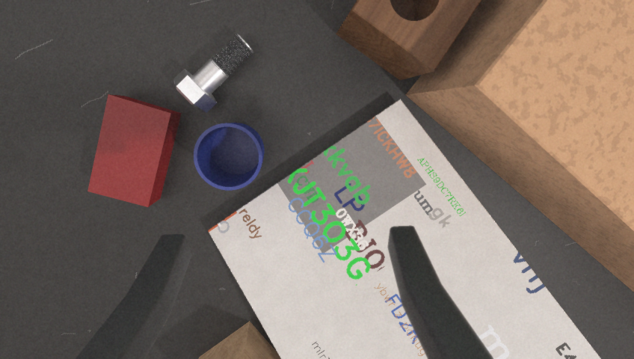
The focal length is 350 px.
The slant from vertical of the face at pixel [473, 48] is 0°.
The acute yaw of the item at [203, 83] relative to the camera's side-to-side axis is 42°.
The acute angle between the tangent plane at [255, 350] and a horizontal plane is 90°.
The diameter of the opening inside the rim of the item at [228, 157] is 2.7 centimeters.
